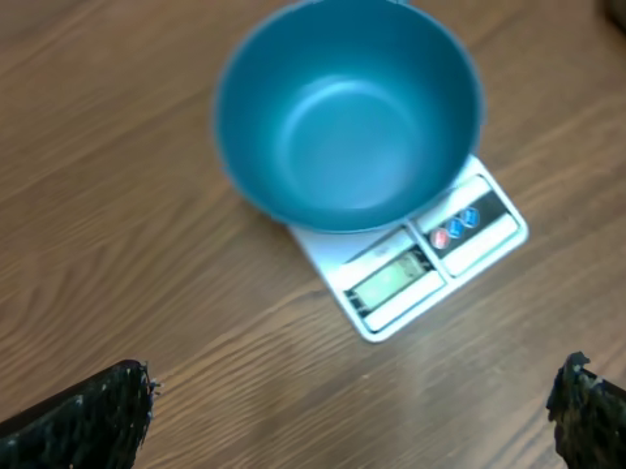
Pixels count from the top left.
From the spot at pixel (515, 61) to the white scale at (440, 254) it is 0.199 meters.
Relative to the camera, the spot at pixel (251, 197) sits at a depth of 0.254 meters.
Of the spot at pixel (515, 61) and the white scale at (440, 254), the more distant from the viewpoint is the spot at pixel (515, 61).
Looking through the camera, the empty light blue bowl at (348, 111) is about 0.332 meters away.
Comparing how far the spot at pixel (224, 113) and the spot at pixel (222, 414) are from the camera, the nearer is the spot at pixel (224, 113).
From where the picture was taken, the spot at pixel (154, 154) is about 0.392 meters away.
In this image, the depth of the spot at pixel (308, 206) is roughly 0.314 meters.
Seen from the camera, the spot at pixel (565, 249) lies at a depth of 0.316 meters.
